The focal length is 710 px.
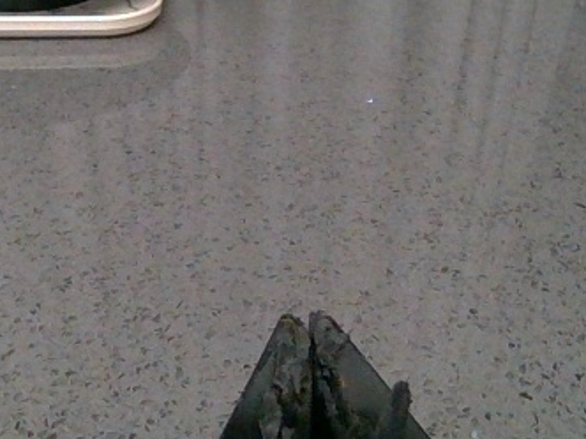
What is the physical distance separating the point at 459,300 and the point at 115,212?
12.6 cm

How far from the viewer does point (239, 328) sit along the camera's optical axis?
213mm

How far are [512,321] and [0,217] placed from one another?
0.18 meters

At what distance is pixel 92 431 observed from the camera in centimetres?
17.9

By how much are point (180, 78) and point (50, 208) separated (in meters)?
0.13

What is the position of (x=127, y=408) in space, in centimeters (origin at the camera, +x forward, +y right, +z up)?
(18.6, -4.4, -5.0)

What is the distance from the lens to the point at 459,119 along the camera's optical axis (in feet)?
1.12

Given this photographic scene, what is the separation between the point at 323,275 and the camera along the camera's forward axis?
0.773 ft

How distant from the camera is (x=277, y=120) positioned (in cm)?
33.1

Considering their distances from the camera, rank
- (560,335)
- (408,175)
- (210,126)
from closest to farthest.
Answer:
(560,335) → (408,175) → (210,126)

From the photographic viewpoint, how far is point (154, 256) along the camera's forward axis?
239 mm

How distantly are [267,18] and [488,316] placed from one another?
0.949 ft

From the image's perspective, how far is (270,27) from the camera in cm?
43.6

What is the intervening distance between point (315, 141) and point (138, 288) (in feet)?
0.40

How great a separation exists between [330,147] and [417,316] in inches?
4.35

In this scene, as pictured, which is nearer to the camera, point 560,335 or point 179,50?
point 560,335

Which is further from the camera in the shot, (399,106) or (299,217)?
(399,106)

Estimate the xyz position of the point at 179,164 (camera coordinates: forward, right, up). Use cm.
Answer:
(29.1, -4.8, 2.3)

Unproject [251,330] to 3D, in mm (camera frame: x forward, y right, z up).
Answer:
(213, -13, -33)

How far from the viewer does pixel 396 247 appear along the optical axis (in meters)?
0.25

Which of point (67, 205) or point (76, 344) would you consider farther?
point (67, 205)

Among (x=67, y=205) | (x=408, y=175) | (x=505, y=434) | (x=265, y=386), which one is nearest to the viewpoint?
(x=265, y=386)

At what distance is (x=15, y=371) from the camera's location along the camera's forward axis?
19.3 cm
